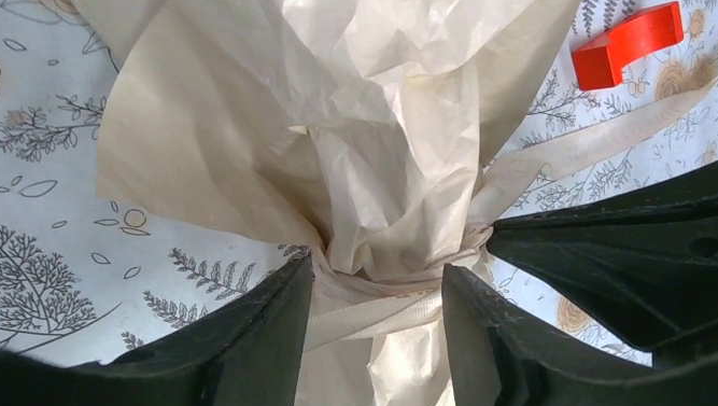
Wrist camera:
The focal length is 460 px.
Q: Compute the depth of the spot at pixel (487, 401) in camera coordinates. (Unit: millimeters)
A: 84 mm
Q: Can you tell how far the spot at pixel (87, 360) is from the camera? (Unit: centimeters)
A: 18.3 cm
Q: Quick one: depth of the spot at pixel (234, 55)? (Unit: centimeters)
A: 13.3 cm
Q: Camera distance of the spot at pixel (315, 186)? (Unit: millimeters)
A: 162 mm
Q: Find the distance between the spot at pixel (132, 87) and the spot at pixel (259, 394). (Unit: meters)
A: 0.109 m
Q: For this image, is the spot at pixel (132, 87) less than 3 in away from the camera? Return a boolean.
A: false
